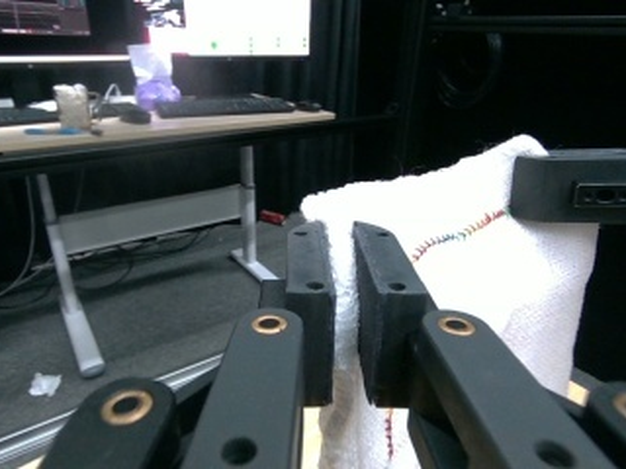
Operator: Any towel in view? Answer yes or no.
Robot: yes
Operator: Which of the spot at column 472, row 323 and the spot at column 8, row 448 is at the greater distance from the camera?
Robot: the spot at column 8, row 448
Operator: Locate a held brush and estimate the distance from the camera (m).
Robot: no held brush in this image
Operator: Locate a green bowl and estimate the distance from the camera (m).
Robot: not found
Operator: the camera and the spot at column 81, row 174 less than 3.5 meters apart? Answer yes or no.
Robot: yes
